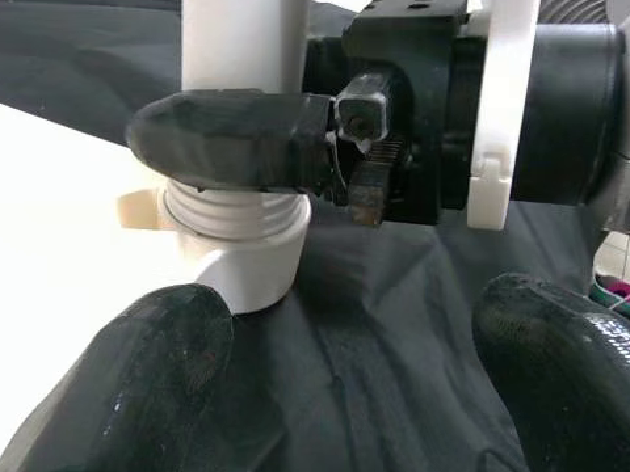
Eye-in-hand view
1. As seen in the photo, which lies farther from the camera: pixel x=387, y=71 or pixel x=508, y=348?
Pixel x=387, y=71
2. Which one is farther, camera-wise: pixel x=398, y=169 or pixel x=532, y=470?
Pixel x=398, y=169
3. What distance is there between pixel x=398, y=169 and pixel x=532, y=470?
Approximately 77 mm
4. Let me know the depth of pixel x=504, y=386.
Approximately 88 mm
5. Pixel x=302, y=21 — depth?
Approximately 144 mm
